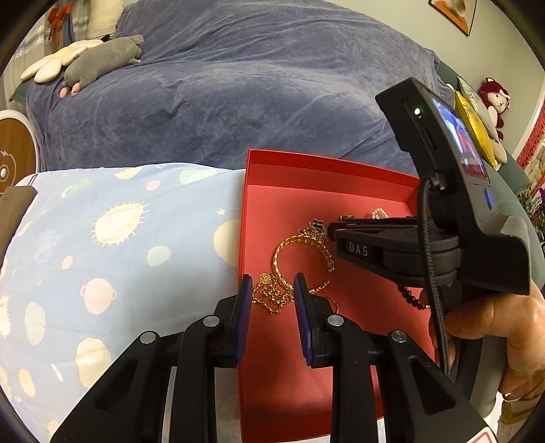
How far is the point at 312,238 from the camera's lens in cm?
20.4

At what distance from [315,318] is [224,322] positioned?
0.038 metres

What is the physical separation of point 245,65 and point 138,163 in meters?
0.536

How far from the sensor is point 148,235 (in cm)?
17.7

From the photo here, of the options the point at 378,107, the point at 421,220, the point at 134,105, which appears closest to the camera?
the point at 421,220

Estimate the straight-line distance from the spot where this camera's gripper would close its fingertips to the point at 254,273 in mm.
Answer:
49

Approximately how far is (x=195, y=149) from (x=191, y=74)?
0.926ft

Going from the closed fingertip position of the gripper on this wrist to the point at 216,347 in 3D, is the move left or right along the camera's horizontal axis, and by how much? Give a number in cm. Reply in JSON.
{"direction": "left", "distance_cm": 2.2}

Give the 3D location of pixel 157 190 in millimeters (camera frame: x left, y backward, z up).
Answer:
(131, -211, 44)

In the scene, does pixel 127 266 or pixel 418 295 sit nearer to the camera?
pixel 127 266

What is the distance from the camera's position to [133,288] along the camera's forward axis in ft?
0.475

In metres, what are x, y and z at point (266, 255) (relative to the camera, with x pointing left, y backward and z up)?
(0.007, -0.189, -0.024)

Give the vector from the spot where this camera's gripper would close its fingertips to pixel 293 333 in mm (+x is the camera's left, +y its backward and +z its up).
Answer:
(-16, -21, -47)

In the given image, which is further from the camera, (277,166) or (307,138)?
(307,138)

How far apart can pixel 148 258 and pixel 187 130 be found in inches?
21.79

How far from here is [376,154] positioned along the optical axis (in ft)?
2.128

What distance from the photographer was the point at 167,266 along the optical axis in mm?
164

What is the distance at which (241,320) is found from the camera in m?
0.084

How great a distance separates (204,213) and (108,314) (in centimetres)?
13.6

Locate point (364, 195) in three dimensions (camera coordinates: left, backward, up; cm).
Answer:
(-12.0, -25.7, 4.5)

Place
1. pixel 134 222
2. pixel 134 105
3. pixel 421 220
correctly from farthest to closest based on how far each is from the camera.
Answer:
pixel 134 105, pixel 134 222, pixel 421 220

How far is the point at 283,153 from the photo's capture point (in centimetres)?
20.8

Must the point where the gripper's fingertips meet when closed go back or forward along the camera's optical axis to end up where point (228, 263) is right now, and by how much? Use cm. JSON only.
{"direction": "forward", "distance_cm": 4.6}

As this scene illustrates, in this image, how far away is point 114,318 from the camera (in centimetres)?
12.5

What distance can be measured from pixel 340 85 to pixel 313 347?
0.853m

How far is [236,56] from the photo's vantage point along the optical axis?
66.7 cm

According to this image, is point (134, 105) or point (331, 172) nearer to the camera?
point (331, 172)
